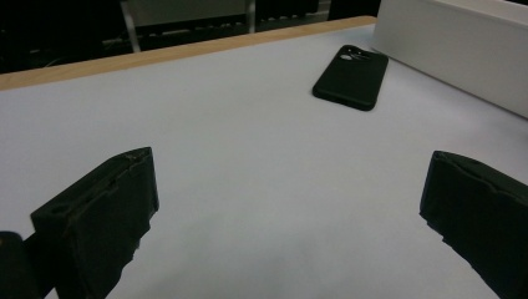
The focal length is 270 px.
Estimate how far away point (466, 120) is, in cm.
31.3
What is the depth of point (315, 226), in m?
0.20
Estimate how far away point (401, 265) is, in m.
0.18
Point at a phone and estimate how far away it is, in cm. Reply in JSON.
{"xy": [346, 85], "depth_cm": 33.8}
